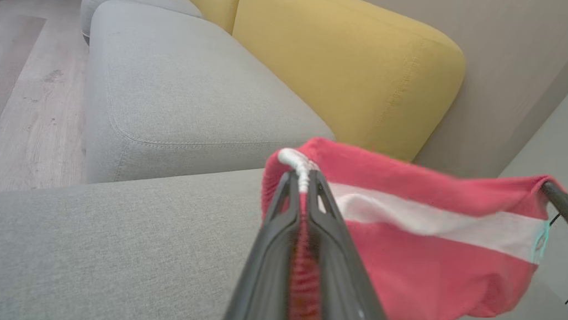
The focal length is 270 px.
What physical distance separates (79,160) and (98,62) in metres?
0.315

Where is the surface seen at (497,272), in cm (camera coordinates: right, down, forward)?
(18.3, 9.7, 21.5)

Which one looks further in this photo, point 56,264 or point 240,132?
point 240,132

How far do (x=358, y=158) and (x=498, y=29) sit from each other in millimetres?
880

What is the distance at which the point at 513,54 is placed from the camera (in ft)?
2.226

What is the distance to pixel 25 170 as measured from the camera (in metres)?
0.749

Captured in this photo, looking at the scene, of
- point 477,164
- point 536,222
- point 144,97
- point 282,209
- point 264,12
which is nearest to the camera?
point 282,209

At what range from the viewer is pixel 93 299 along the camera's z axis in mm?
216

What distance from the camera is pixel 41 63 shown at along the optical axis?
1222mm

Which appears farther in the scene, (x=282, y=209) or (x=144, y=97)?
(x=144, y=97)

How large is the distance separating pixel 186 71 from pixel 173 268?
56.1cm

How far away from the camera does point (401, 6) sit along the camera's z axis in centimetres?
96.2

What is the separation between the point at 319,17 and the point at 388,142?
482 millimetres

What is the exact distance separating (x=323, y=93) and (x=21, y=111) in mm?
1024

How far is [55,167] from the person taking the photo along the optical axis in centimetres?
79.1

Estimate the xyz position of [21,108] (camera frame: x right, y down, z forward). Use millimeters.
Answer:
(-902, -177, 941)

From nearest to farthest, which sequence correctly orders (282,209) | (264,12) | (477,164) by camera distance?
(282,209)
(477,164)
(264,12)

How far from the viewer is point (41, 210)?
0.277 meters

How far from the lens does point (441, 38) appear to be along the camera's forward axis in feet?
2.207

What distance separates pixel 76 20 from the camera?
178.1 cm

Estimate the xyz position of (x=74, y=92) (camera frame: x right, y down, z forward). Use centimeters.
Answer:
(-85.3, -27.7, 112.1)

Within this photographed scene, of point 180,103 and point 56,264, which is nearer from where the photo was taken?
point 56,264

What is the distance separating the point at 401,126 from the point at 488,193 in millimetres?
573
